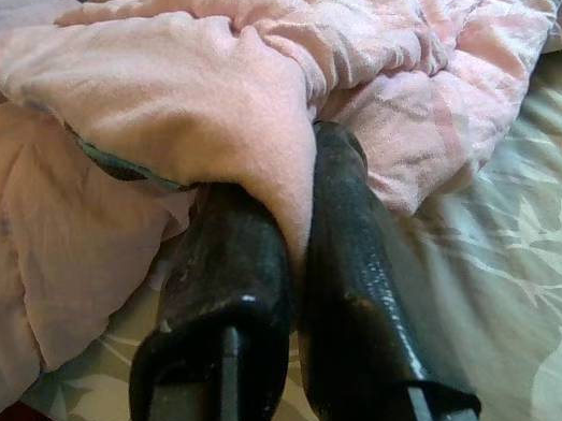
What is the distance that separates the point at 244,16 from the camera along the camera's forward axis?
0.363 feet

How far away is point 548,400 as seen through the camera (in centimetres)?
21.1

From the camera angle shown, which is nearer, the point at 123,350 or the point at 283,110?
the point at 283,110

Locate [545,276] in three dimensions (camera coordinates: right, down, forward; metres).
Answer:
(0.140, 0.035, 0.233)

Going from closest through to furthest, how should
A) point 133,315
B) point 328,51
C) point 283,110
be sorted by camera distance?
point 283,110, point 328,51, point 133,315

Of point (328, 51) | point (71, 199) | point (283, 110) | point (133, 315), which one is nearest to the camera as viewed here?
point (283, 110)

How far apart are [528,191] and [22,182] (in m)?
0.273

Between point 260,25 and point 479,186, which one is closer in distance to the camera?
point 260,25

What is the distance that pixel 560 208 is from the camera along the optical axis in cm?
25.0

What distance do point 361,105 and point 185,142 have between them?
64 mm

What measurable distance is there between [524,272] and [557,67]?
0.159m

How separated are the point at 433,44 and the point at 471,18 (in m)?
0.103

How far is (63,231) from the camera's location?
20.1 cm

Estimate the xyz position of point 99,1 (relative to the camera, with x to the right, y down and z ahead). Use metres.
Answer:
(-0.142, -0.163, 0.325)

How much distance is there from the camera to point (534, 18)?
249mm

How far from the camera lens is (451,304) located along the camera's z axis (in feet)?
0.758

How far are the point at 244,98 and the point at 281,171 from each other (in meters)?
0.017

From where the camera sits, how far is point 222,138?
64mm

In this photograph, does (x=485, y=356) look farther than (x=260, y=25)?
Yes

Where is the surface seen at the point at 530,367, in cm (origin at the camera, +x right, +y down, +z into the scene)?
(12.1, 7.6, 21.6)

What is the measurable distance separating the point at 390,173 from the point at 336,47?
1.51 inches

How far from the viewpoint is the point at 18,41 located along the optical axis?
21.5 centimetres

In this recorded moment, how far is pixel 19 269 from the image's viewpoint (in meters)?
0.199
